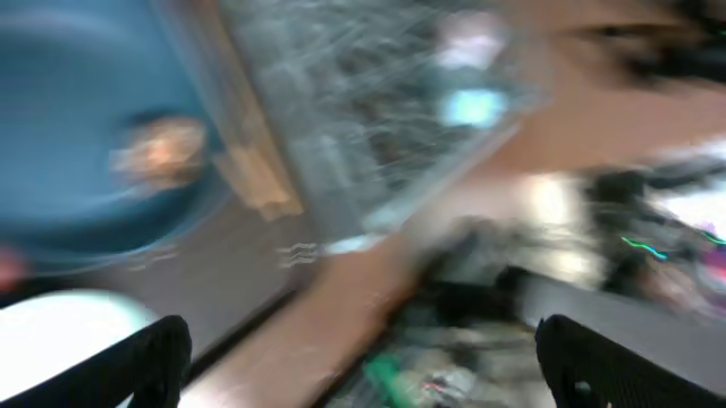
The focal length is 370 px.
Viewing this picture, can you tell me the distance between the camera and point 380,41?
20.36 inches

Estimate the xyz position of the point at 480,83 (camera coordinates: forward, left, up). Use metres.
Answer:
(0.679, -0.212, 0.224)

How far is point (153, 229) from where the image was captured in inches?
11.52

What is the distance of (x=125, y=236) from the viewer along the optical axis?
0.286m

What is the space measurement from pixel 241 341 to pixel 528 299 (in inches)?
11.81

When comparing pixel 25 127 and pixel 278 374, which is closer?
pixel 25 127

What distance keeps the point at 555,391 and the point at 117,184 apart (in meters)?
0.319

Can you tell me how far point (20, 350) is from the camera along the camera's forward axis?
0.735 ft

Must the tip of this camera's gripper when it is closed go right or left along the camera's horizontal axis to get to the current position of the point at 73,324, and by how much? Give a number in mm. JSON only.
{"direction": "left", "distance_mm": 199}

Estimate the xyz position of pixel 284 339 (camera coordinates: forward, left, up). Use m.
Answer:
(0.375, 0.083, -0.138)

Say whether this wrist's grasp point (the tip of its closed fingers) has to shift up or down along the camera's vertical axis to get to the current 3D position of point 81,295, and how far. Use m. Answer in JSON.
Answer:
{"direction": "down", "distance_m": 0.032}

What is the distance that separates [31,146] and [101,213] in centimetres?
6.2

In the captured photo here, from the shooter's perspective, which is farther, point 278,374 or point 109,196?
point 278,374

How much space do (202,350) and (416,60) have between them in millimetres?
479

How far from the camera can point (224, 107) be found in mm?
356

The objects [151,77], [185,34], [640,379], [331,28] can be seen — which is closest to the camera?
[640,379]

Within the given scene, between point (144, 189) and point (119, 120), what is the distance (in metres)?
0.058

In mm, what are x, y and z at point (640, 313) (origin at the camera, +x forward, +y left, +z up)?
(336, -253, -101)

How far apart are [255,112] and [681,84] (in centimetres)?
39.5

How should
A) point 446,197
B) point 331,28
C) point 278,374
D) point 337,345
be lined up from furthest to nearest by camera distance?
point 446,197 → point 331,28 → point 337,345 → point 278,374

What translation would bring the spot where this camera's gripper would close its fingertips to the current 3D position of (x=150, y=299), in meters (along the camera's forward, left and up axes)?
(0.198, 0.172, -0.043)

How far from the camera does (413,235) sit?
544 mm

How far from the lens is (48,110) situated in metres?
0.263

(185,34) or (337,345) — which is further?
(337,345)

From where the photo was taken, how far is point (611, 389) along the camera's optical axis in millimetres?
69

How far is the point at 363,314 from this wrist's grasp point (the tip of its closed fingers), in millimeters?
375

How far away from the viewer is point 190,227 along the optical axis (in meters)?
0.322
